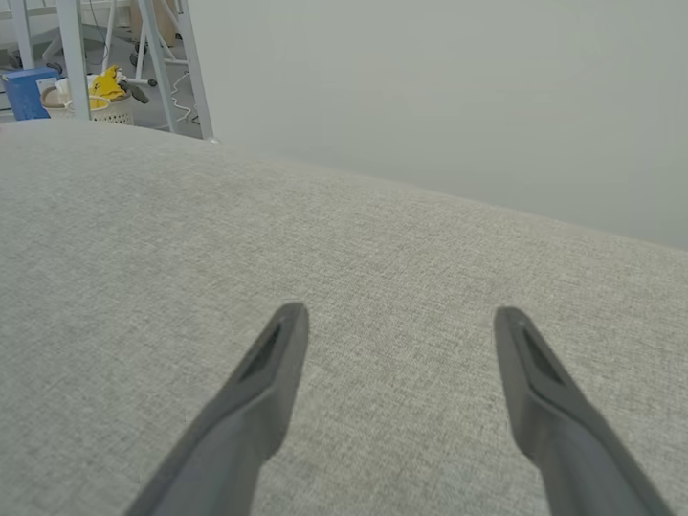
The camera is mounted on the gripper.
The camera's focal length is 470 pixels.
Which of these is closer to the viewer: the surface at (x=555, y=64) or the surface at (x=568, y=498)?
the surface at (x=568, y=498)
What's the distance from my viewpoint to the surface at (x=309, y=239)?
24.2 centimeters
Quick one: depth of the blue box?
153.6 centimeters
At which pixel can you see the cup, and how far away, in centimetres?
not visible
